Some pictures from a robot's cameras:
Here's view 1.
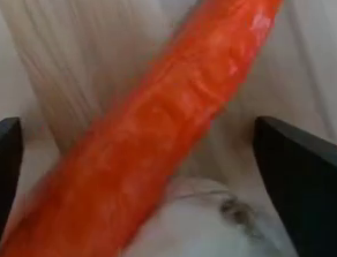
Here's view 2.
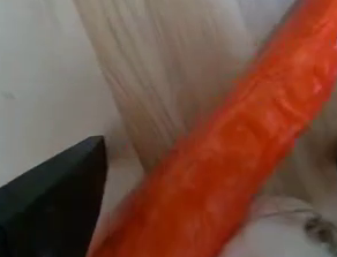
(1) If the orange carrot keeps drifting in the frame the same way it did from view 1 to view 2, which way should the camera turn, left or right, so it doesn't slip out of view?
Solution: right
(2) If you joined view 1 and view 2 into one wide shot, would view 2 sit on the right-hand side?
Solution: no
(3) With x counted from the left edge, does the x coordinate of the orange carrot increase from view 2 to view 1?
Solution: no
